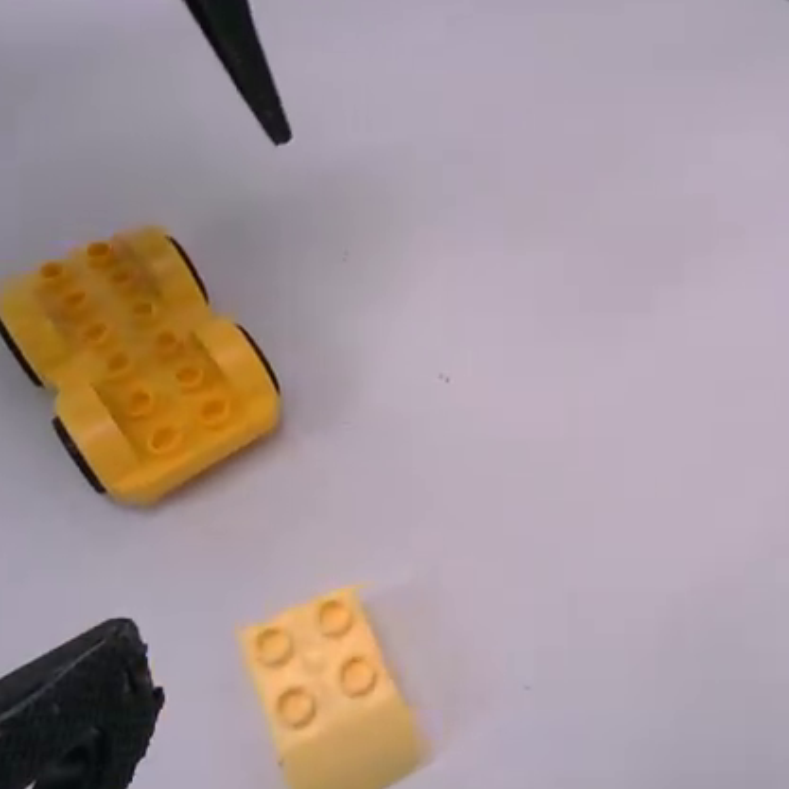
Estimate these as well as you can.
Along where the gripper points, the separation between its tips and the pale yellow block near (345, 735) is 0.05 m.
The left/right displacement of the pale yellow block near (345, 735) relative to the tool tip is 0.04 m left.
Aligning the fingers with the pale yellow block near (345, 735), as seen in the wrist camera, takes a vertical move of 0.08 m down.
